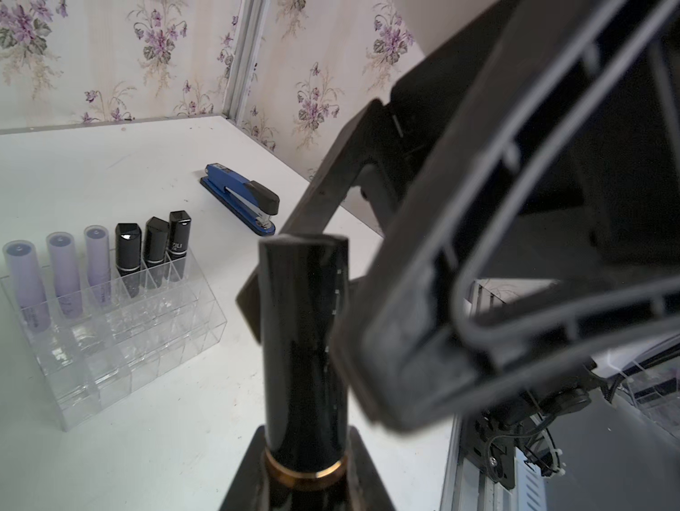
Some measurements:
Question: In photo terms, if a rope tied to the organizer near (163, 361) is pulled rightwards, does the organizer near (163, 361) move away from the centre or toward the centre?
Answer: Toward the centre

Question: Of the two sideways gaps around the organizer near (163, 361), is the gap to the left border the larger one?
Answer: No

